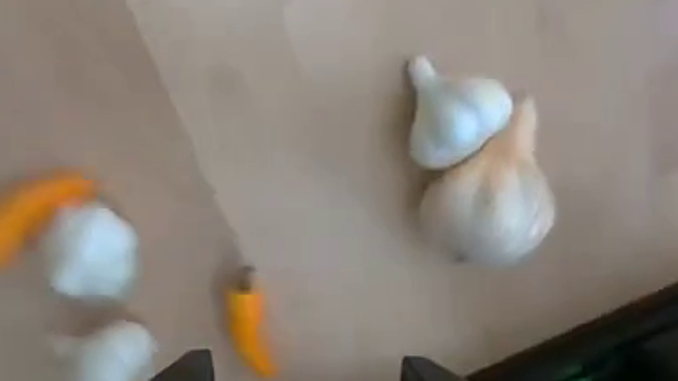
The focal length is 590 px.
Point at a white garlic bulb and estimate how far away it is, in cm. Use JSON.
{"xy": [461, 105], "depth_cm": 20.0}
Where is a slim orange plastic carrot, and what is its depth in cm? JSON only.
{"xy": [245, 297], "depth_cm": 23.7}
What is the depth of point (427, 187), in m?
0.243
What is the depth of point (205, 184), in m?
0.224
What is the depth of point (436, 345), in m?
0.284
